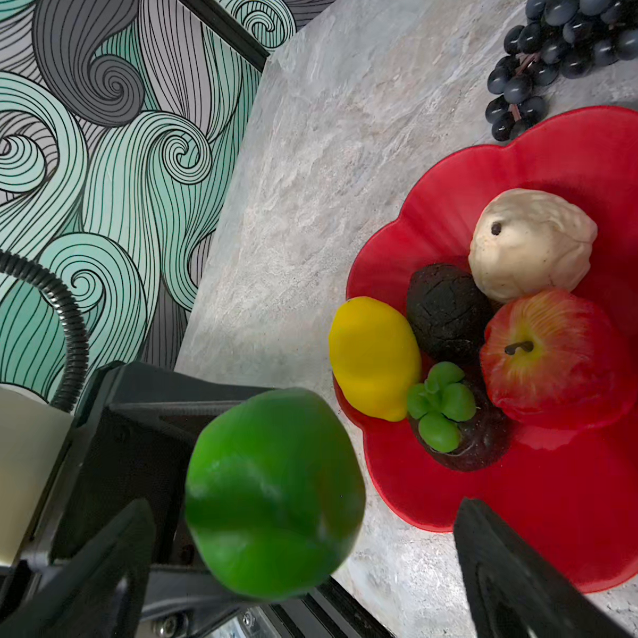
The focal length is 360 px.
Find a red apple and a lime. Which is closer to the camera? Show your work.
Red apple: pixel (557, 354), depth ~ 17.3 cm
Lime: pixel (275, 492), depth ~ 7.9 cm
Depths: 7.9 < 17.3
Closer: lime
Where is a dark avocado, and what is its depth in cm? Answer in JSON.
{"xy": [446, 312], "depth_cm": 23.9}
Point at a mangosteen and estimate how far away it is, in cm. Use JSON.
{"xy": [467, 428], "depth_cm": 20.9}
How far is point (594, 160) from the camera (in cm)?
21.7
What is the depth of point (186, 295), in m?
0.74
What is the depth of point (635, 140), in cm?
19.4
